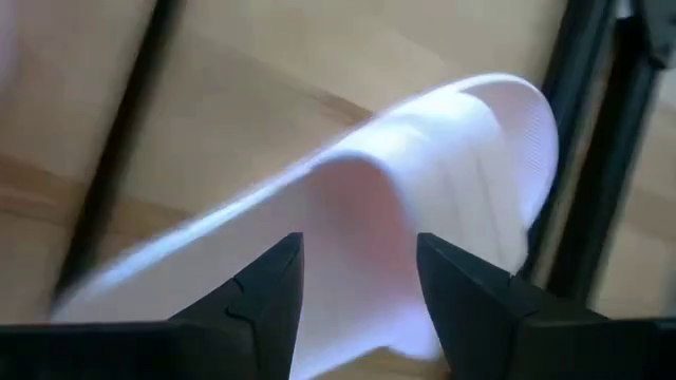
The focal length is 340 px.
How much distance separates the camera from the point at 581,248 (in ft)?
0.717

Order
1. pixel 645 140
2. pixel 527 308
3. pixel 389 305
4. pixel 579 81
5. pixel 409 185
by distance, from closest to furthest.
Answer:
pixel 527 308 < pixel 409 185 < pixel 389 305 < pixel 579 81 < pixel 645 140

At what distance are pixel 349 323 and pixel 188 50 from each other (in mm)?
141

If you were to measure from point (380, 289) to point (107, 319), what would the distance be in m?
0.116

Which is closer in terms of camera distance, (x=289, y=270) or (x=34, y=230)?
(x=289, y=270)

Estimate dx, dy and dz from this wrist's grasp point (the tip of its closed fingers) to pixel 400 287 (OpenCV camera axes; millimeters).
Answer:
(18, 25, 44)

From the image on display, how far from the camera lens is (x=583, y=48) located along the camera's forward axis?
20.8 cm

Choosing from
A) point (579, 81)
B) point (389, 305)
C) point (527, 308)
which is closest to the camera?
point (527, 308)

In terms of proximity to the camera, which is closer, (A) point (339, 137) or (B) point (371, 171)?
(B) point (371, 171)

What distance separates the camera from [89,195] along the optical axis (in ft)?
0.458

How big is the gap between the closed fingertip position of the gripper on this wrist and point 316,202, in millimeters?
50

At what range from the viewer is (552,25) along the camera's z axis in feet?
0.742

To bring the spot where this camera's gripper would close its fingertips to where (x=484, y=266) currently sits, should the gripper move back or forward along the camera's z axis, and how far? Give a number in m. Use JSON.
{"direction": "back", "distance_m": 0.028}

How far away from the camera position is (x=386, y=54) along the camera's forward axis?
0.184 meters

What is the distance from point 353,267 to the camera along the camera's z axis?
0.515 feet

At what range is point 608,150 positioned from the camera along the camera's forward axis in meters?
0.221

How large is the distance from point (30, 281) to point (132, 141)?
2.64 inches

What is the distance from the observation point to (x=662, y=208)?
28.1cm

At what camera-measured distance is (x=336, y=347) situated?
153 millimetres

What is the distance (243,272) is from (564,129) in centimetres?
21.0

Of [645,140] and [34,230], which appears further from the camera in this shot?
[645,140]

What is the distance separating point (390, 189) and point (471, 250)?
0.141 ft

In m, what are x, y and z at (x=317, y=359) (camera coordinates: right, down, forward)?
(-0.008, 0.075, 0.151)

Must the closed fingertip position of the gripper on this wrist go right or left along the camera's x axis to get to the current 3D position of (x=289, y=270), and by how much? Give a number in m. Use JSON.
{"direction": "left", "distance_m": 0.021}

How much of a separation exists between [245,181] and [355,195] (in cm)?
5.3

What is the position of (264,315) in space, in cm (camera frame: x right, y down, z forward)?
(-1.3, 2.2, 6.0)

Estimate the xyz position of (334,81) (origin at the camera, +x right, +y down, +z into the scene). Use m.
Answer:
(-0.001, -0.055, 0.174)
